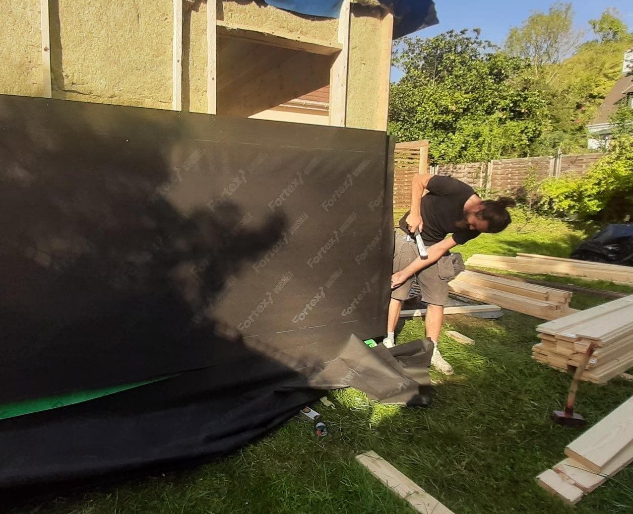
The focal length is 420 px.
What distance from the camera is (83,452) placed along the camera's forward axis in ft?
7.16

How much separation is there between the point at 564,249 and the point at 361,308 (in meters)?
7.81

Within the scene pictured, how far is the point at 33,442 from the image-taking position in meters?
2.15

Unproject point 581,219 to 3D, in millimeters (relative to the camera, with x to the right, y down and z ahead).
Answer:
(6402, -998, 11223)

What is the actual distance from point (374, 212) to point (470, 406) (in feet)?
5.34

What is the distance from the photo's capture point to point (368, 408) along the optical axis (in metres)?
3.21

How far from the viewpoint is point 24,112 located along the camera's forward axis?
208 cm

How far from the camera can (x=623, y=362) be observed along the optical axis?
13.4 feet

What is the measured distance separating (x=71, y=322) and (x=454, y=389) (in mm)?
2908

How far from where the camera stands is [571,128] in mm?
23662

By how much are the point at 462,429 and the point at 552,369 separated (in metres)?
1.51

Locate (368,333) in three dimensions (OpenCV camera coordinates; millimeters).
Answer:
(424, 652, 3779)

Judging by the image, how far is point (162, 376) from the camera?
8.89 feet

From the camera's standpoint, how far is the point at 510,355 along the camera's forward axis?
434cm

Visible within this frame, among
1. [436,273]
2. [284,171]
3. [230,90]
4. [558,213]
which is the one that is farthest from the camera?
[558,213]

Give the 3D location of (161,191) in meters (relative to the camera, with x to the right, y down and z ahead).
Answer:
(-1.00, -0.42, 2.53)

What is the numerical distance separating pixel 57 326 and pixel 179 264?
31.7 inches

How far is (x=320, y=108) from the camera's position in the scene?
898cm

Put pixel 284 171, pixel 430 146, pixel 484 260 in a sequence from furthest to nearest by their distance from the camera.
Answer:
pixel 430 146
pixel 484 260
pixel 284 171

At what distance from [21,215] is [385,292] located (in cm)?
287

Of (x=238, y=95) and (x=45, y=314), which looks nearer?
(x=45, y=314)

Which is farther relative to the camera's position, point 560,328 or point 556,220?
point 556,220

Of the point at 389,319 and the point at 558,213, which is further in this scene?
the point at 558,213
